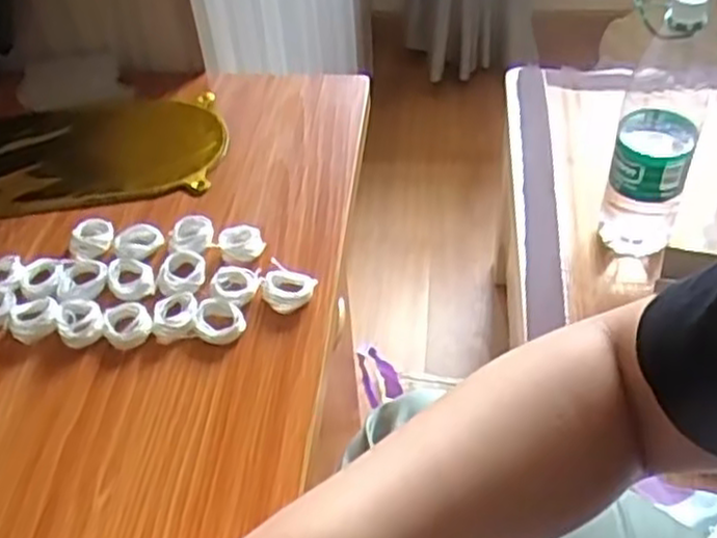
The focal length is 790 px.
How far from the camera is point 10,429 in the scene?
0.424 metres

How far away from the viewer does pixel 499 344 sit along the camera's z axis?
4.631 ft

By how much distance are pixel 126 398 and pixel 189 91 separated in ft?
0.985

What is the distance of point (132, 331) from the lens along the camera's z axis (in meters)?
0.459

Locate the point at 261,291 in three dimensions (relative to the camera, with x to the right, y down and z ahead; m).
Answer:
(-0.059, 0.014, 0.479)

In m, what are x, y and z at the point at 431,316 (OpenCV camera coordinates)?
(0.131, 0.085, 1.412)

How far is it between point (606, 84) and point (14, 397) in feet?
3.237

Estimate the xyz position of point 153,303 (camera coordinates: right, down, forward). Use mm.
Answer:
(-126, 21, 484)

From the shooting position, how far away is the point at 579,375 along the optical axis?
37.3 cm

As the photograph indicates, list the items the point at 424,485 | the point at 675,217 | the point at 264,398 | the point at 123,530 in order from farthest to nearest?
the point at 675,217
the point at 264,398
the point at 123,530
the point at 424,485

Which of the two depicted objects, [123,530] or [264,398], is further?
[264,398]

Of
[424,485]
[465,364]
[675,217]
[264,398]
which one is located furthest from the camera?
[465,364]

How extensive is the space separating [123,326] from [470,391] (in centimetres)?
21.8

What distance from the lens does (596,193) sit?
4.771 ft

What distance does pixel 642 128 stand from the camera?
2.956 ft

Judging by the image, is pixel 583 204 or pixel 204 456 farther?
pixel 583 204

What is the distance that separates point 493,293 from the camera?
1.445 m

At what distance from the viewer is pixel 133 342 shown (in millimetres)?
458

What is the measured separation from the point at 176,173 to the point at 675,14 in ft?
1.636

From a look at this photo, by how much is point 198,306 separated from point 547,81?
2.790 ft

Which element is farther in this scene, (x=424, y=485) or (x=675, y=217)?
(x=675, y=217)

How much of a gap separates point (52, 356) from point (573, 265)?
25.10 inches

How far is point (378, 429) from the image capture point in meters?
0.608
